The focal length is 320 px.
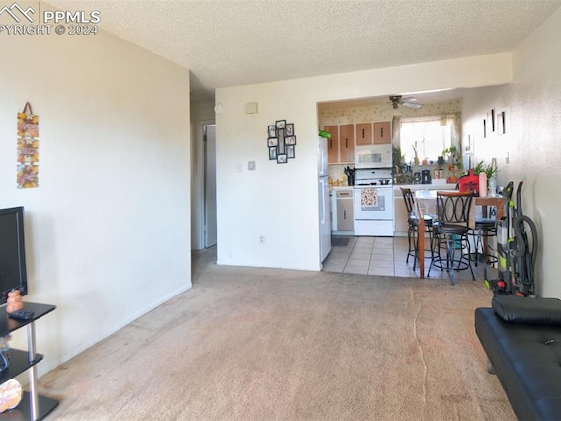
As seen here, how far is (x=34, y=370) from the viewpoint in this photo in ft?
5.36

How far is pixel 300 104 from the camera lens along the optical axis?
3.94 metres

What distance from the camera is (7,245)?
5.49ft

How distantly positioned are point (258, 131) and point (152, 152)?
1.54 meters

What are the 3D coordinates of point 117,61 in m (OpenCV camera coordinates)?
(-1.30, -1.18, 2.61)

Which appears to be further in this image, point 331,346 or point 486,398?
point 331,346

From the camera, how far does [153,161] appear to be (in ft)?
9.96

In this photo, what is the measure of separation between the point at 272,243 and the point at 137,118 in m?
2.18

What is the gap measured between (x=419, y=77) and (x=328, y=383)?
10.3 feet

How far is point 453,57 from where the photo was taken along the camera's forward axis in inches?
127

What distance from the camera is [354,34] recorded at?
8.68 ft

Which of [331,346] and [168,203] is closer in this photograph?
[331,346]

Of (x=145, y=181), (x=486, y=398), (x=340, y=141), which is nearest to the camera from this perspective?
(x=486, y=398)

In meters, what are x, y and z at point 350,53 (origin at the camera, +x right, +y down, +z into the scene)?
(0.68, -1.51, 3.08)

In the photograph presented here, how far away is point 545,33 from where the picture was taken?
245 cm

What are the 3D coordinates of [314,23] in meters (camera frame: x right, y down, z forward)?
(0.26, -1.43, 2.45)

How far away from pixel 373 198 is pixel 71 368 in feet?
17.1

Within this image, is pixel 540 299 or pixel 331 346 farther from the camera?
pixel 331 346

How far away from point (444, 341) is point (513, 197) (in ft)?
6.33

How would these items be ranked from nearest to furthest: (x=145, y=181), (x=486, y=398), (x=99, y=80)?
(x=486, y=398) < (x=99, y=80) < (x=145, y=181)

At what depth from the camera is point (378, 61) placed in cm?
332

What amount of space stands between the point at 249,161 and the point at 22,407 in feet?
10.4

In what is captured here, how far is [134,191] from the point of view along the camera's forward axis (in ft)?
9.21
